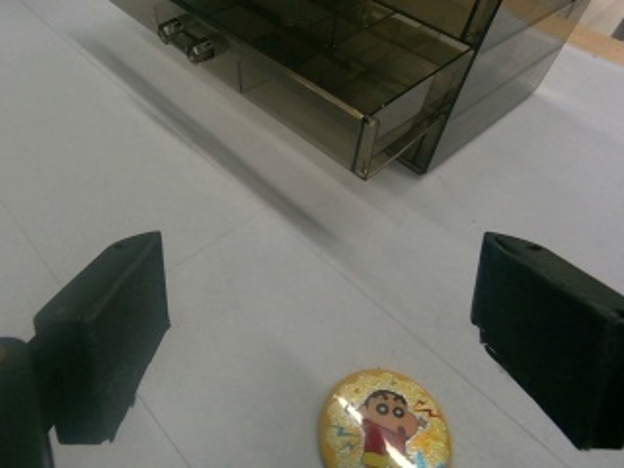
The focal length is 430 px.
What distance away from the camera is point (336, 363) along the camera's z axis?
161 mm

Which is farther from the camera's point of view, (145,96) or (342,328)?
(145,96)

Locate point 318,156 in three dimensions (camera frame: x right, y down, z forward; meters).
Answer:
(0.003, -0.042, 0.233)

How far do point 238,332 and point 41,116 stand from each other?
179mm

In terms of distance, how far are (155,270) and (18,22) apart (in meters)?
0.318

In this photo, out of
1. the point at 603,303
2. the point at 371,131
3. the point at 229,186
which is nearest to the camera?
the point at 603,303

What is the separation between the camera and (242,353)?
0.158 metres

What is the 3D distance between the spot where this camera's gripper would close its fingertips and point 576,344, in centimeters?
6.0

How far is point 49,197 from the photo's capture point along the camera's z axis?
7.71 inches

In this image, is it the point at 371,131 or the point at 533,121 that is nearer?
the point at 371,131

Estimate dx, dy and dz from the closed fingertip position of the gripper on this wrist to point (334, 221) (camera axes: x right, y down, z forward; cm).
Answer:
(1.0, -1.3, 9.3)

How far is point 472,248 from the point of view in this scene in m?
0.204

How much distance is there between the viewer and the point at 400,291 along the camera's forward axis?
184mm

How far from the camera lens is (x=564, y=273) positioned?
8.1 cm

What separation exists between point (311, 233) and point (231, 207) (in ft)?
0.134

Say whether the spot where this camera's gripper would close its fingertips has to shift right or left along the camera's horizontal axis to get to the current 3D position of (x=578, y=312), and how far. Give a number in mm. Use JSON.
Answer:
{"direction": "right", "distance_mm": 43}

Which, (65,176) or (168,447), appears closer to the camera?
(168,447)

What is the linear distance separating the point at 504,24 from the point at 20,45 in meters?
0.297

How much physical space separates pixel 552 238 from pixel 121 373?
8.20 inches

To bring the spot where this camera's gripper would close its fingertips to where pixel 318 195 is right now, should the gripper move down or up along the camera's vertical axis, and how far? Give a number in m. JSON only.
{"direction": "up", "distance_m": 0.026}

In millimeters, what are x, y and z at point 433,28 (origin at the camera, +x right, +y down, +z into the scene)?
(52, -88, 184)

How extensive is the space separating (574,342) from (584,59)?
0.341 metres

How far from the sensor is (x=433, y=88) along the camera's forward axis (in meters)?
0.182

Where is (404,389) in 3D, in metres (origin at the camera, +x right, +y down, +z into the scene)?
(0.032, 0.054, 0.151)

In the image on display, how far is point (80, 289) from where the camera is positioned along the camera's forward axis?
69mm

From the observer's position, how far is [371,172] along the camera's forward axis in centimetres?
17.4

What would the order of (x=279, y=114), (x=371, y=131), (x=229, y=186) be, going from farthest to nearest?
1. (x=229, y=186)
2. (x=279, y=114)
3. (x=371, y=131)
